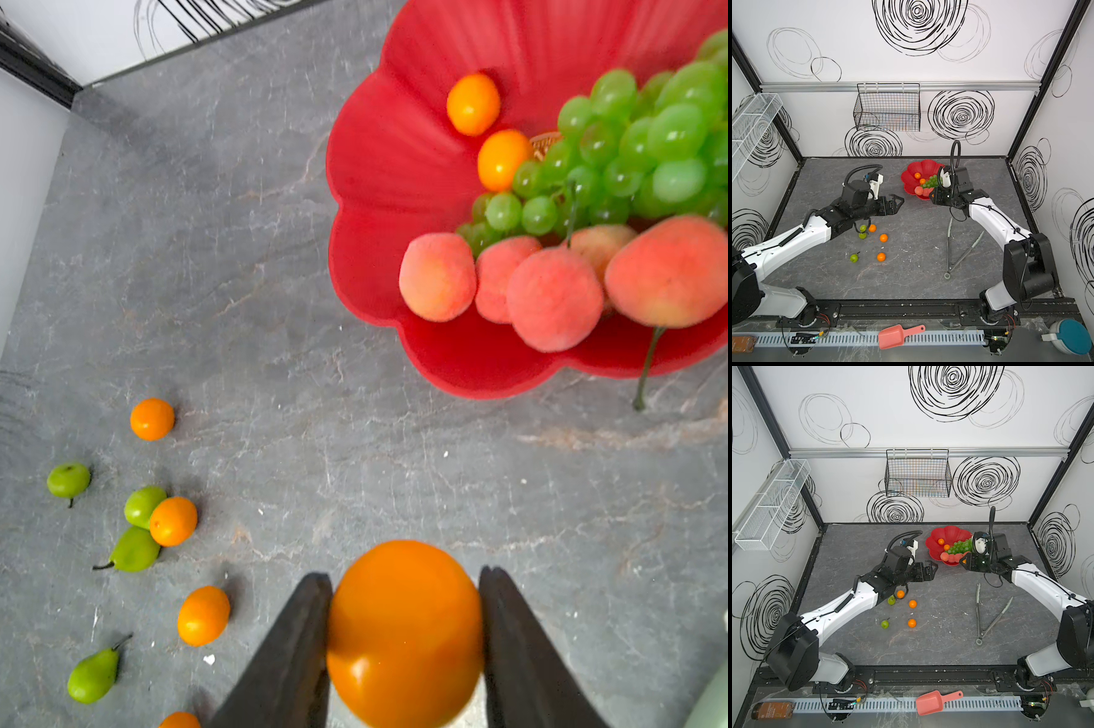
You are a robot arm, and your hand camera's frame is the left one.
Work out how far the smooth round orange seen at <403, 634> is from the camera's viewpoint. 76 millimetres.
